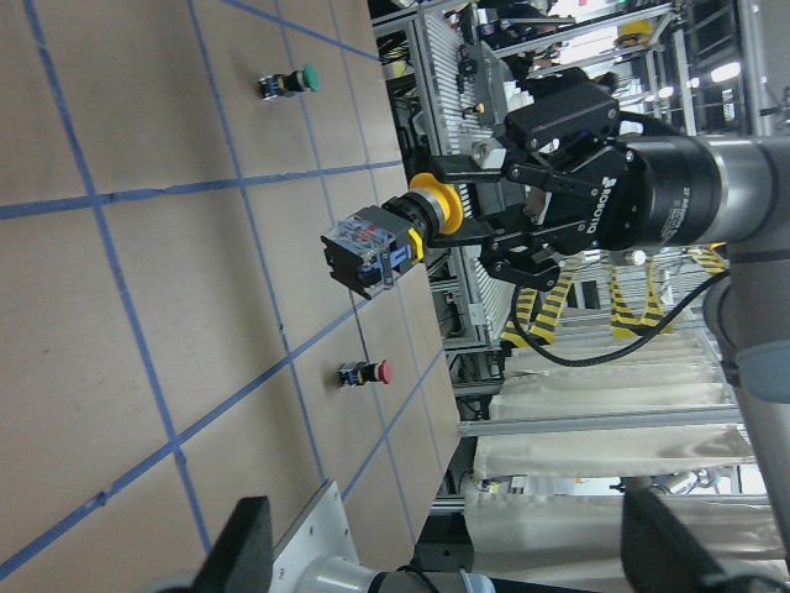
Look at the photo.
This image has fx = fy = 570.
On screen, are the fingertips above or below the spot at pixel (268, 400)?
Below.

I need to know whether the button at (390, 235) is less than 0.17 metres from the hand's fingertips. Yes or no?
No.

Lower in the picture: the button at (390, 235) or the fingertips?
The fingertips.

